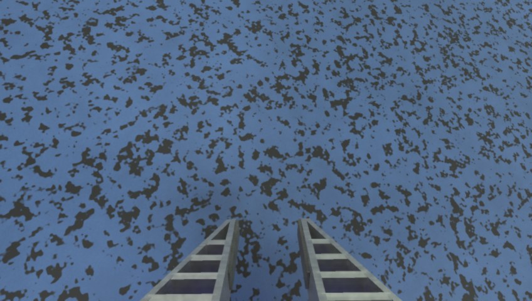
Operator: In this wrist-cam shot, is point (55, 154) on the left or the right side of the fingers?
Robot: left
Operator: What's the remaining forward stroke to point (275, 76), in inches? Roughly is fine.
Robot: roughly 4 inches
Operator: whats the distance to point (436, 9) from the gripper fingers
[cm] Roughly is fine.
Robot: roughly 25 centimeters
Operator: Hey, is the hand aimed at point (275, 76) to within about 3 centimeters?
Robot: no
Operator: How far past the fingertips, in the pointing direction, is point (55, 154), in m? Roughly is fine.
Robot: roughly 0.03 meters
